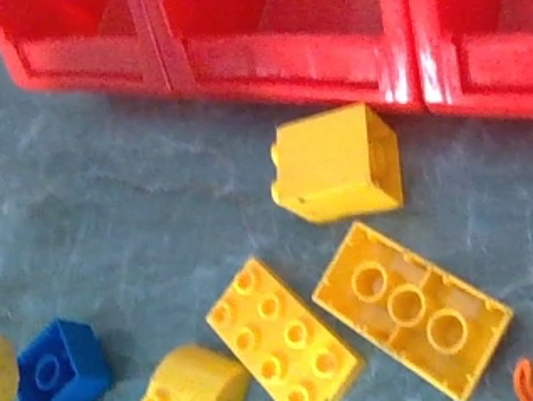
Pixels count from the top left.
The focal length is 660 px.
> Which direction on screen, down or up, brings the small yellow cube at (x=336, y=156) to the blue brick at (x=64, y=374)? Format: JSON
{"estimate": "down"}
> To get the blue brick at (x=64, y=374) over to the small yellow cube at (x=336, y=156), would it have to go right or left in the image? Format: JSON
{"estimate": "right"}
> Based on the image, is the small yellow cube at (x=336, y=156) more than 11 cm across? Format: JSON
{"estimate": false}
